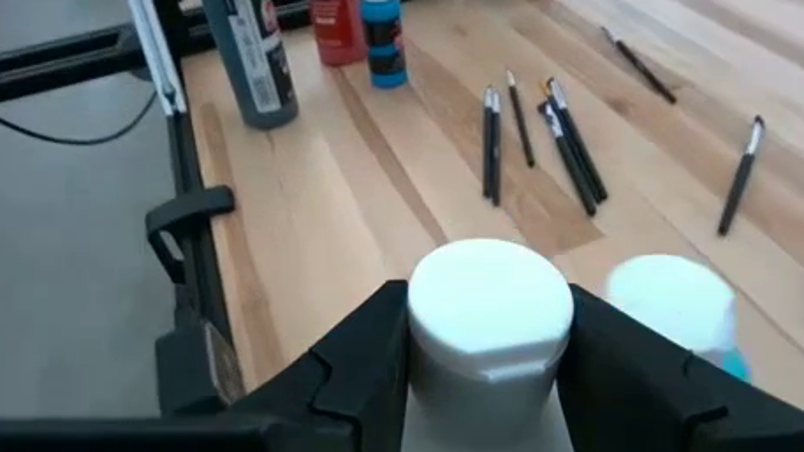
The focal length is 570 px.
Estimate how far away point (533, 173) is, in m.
0.41
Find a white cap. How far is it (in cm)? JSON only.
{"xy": [488, 291], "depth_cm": 9.6}
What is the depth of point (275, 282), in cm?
35.4
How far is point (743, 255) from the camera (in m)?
0.34
